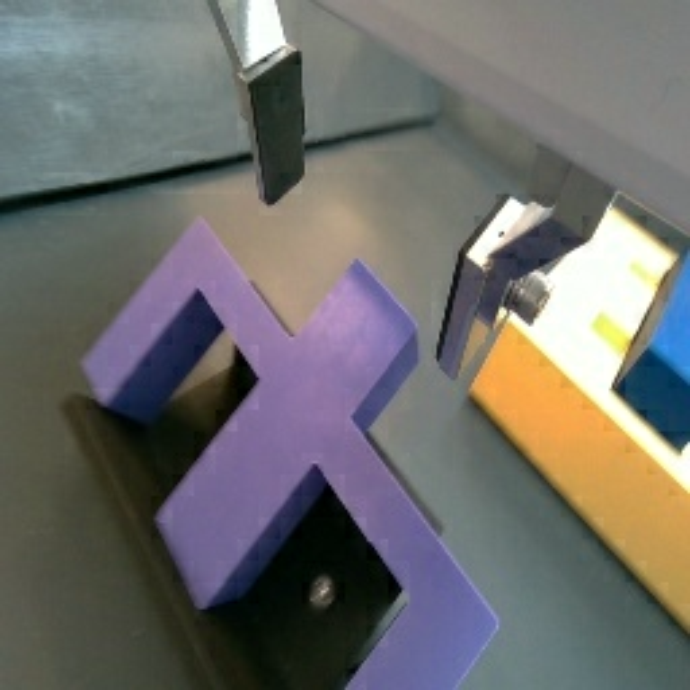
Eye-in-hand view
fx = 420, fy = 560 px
Prompt: How far back from the lens is the surface at <419, 561>?
(A) 20 centimetres
(B) 12 centimetres
(C) 8 centimetres
Response: (B) 12 centimetres

Prompt: Say how far the surface at <381, 586> is from the surface at <60, 664>.
(A) 12 centimetres
(B) 22 centimetres
Response: (A) 12 centimetres

Prompt: Looking at this photo, is the surface at <101, 173> or the surface at <381, 586> farther from where the picture was taken?
(A) the surface at <101, 173>
(B) the surface at <381, 586>
Response: (A) the surface at <101, 173>

Prompt: Need to know the nearer one: the surface at <122, 36> or the surface at <157, 357>.
(A) the surface at <122, 36>
(B) the surface at <157, 357>
Response: (B) the surface at <157, 357>

Prompt: Depth to the surface at <60, 664>, please.
(A) 14 centimetres
(B) 7 centimetres
(C) 3 centimetres
Response: (A) 14 centimetres

